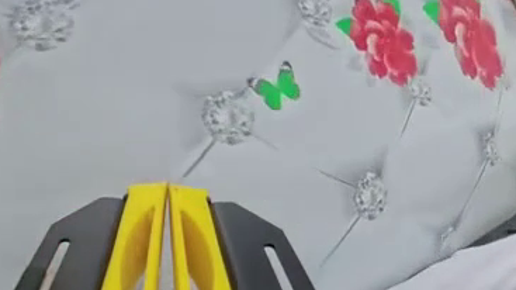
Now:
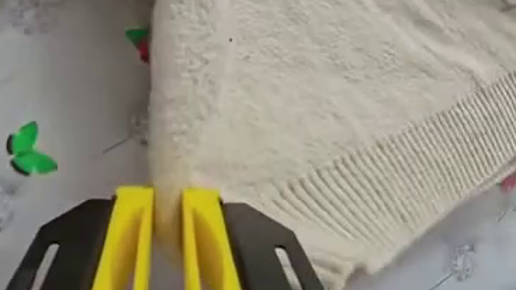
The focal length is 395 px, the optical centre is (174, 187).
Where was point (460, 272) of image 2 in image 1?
[370, 208]
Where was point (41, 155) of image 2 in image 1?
out of view
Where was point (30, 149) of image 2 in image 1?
out of view
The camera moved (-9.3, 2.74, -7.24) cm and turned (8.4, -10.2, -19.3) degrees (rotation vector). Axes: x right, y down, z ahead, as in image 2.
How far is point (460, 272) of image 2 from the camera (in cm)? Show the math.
Same point in image 1: (370, 208)
Lens distortion: too large to triangulate
Depth by eye ≈ 30.1 cm
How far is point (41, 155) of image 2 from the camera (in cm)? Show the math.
Same point in image 1: out of view, so can't triangulate
Depth by eye ≈ 25.1 cm
